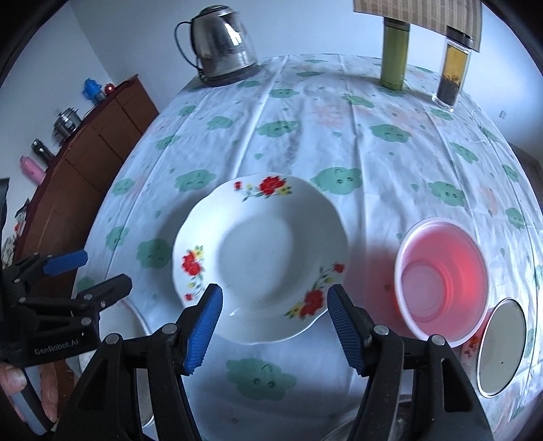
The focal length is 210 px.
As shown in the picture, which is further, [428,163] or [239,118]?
[239,118]

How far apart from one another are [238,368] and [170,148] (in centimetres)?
38.2

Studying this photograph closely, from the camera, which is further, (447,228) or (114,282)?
(447,228)

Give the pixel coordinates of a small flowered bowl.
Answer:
(502, 343)

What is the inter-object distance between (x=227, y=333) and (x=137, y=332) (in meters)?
0.132

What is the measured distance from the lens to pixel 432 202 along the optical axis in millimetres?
208

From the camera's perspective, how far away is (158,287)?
0.223 metres

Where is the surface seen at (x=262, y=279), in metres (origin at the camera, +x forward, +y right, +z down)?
(0.208, -0.011, 0.047)

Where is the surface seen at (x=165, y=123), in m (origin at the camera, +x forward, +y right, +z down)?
(0.408, -0.265, -0.269)

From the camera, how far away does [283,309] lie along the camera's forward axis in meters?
0.178

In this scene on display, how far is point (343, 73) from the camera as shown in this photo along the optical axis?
38.7 centimetres

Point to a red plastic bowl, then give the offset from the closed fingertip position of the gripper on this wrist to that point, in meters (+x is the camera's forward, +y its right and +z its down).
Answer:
(441, 275), offset (0.041, 0.183, 0.009)

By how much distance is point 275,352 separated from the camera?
0.174 metres

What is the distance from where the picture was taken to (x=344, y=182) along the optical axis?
24.1cm

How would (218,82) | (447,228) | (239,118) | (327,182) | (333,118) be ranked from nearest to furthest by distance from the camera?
1. (447,228)
2. (327,182)
3. (333,118)
4. (239,118)
5. (218,82)

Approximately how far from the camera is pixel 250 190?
0.233 m

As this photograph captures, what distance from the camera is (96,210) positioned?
4.474 feet

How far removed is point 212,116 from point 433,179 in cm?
41.7

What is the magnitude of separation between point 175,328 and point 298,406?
156 mm
